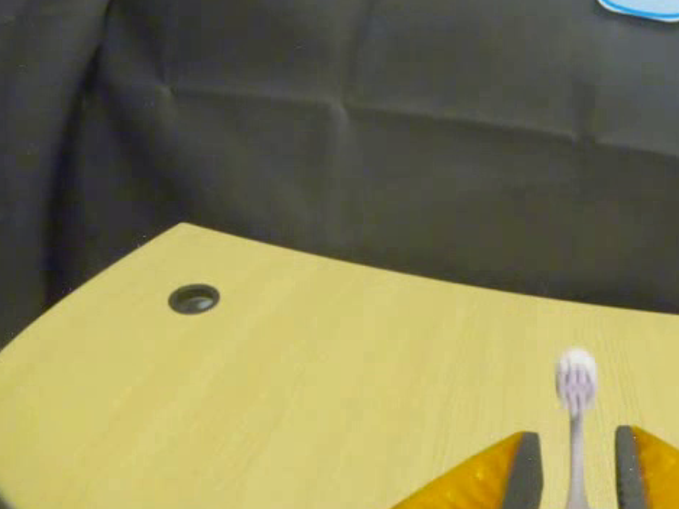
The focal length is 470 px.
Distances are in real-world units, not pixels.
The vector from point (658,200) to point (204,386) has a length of 52.7 cm.
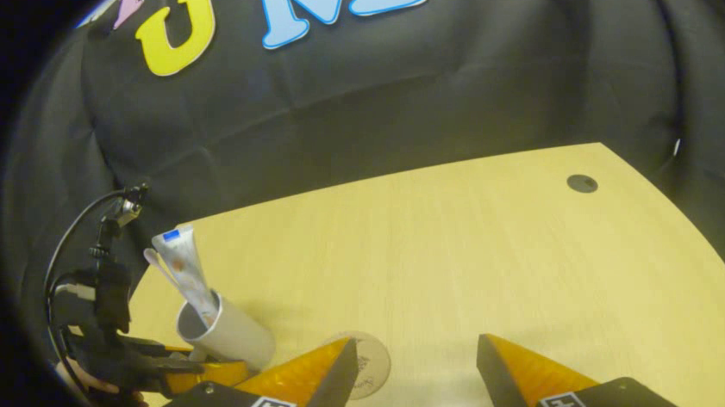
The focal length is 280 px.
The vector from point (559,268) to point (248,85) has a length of 69.0 cm.
